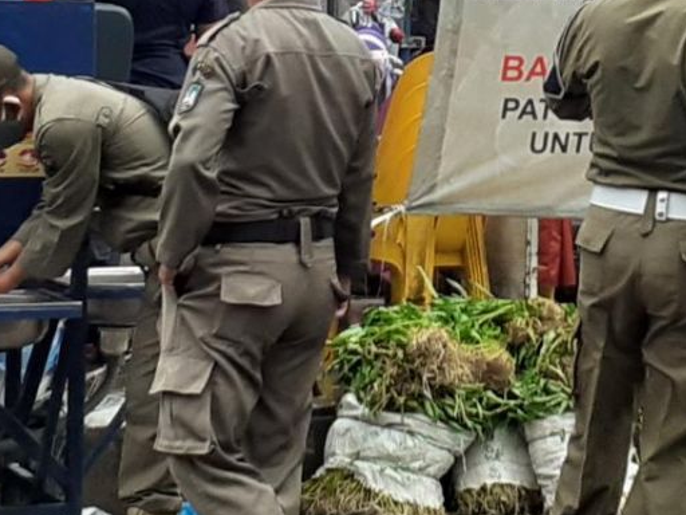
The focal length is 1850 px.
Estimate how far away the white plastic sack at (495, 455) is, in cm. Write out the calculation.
Opposite edges: (453, 472), (533, 472)
Physical span ≈ 26.8 cm
Apparent span = 533 - 453 = 80 px
Depth = focal length · physical span / apparent span = 1850 · 26.8 / 80 = 619.8 cm
